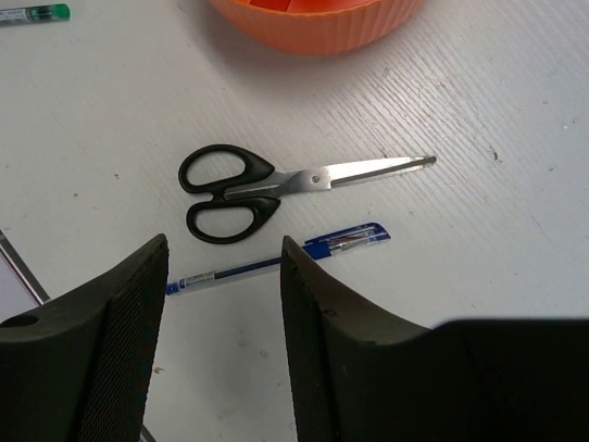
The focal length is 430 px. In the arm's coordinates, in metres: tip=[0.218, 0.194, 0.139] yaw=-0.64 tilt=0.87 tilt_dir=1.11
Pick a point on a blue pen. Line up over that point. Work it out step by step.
Blue pen: at (367, 235)
Where the gripper would land: (272, 218)
Offset right in the picture ≈ 0.058 m
Offset up in the picture ≈ -0.009 m
Picture right, in the arm's axes = (cos(yaw), sin(yaw)) = (cos(-0.64), sin(-0.64)) = (0.802, -0.597)
Picture up, in the arm's axes = (-sin(yaw), cos(yaw)) = (0.597, 0.802)
Move = offset right × picture right + offset up × picture up = 0.058 × (0.802, -0.597) + (-0.009) × (0.597, 0.802) = (0.041, -0.042) m
Target = tip + move = (0.218, 0.194) + (0.041, -0.042) = (0.259, 0.152) m
Length of the move = √(0.041² + (-0.042)²) = 0.059 m
Lined up before moving (within 0.02 m)? 0.059 ≥ 0.02, so no
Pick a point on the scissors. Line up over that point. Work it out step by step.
Scissors: at (257, 189)
Where the gripper would land: (272, 218)
Offset right in the picture ≈ -0.010 m
Offset up in the picture ≈ 0.019 m
Picture right, in the arm's axes = (cos(yaw), sin(yaw)) = (cos(-0.64), sin(-0.64)) = (0.802, -0.597)
Picture up, in the arm's axes = (-sin(yaw), cos(yaw)) = (0.597, 0.802)
Move = offset right × picture right + offset up × picture up = -0.010 × (0.802, -0.597) + 0.019 × (0.597, 0.802) = (0.003, 0.021) m
Target = tip + move = (0.218, 0.194) + (0.003, 0.021) = (0.221, 0.215) m
Length of the move = √(0.003² + 0.021²) = 0.021 m
Lined up before moving (within 0.02 m)? 0.021 ≥ 0.02, so no
